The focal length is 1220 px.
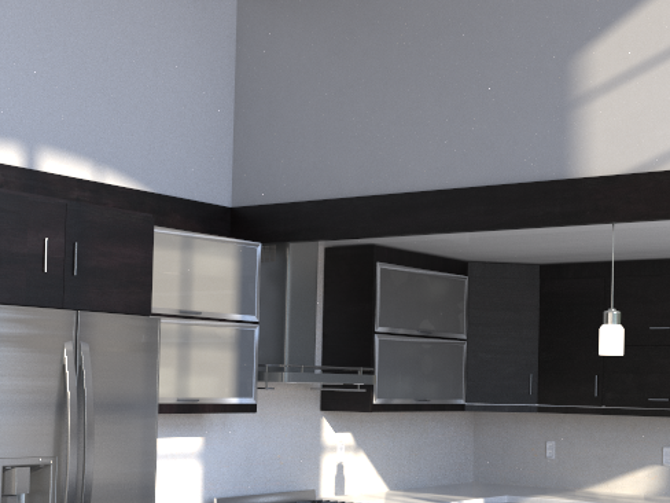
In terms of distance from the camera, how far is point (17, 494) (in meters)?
4.44

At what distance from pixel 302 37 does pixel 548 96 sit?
145 centimetres

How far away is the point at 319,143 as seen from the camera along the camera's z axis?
19.6 feet

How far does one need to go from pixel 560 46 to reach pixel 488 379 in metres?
2.69

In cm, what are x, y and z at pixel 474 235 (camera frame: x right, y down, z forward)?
(71, -8, 617)

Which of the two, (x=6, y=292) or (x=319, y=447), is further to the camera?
(x=319, y=447)

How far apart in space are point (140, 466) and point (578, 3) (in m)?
2.61

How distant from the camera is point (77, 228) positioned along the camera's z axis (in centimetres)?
478

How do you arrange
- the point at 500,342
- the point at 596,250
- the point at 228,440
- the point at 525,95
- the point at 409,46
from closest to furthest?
the point at 525,95 → the point at 409,46 → the point at 228,440 → the point at 596,250 → the point at 500,342

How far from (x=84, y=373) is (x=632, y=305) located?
3.54 m

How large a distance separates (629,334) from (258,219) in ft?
7.64

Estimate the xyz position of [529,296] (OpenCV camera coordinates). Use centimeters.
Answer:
(118, 27, 737)

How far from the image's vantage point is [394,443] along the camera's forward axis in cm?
729

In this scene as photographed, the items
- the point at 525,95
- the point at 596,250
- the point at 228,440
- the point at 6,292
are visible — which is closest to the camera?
the point at 6,292

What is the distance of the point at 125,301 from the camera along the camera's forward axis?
4936 mm

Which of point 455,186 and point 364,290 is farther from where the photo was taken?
point 364,290

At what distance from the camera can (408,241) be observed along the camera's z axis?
6.50m

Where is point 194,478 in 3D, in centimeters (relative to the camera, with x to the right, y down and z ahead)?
(-69, 112, 602)

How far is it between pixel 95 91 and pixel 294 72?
987mm

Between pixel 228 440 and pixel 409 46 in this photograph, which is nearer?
pixel 409 46

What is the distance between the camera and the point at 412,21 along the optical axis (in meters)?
5.68

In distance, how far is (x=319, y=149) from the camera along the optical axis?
596cm

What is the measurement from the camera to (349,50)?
5.91 meters
